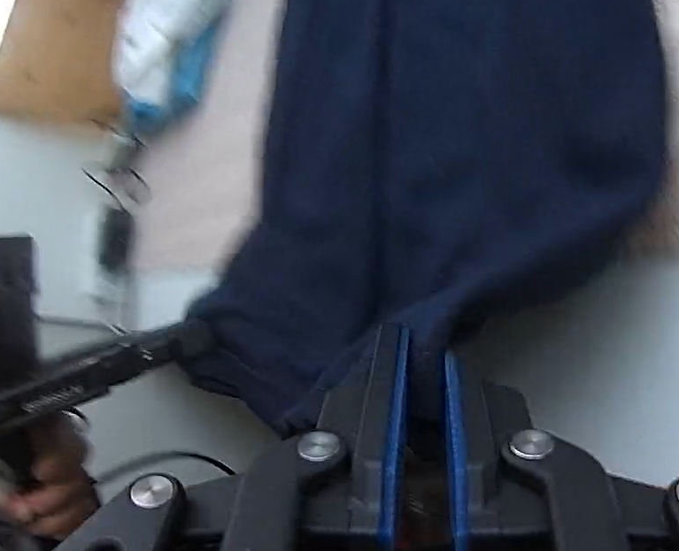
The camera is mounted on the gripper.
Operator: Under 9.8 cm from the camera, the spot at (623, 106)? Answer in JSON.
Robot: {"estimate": false}
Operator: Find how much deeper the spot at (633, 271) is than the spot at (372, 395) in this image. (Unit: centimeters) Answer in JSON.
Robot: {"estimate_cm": 5.1}
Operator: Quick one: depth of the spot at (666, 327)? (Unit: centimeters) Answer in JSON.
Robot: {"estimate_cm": 13.8}
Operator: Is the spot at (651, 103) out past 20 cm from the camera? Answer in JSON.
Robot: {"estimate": false}
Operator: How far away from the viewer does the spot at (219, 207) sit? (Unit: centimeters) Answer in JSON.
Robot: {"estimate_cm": 44.4}
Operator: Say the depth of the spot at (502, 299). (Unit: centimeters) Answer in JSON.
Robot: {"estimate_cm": 15.3}
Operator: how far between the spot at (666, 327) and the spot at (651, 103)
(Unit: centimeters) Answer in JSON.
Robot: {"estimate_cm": 6.7}
